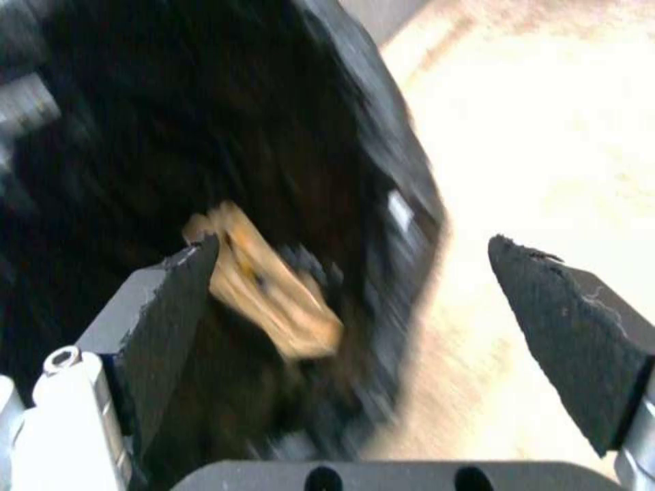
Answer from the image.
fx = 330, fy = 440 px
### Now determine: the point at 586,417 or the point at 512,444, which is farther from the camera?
The point at 512,444

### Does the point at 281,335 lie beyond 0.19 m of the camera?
Yep

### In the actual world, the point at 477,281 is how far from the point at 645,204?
0.249 m

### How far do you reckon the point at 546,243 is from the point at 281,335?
0.386 m

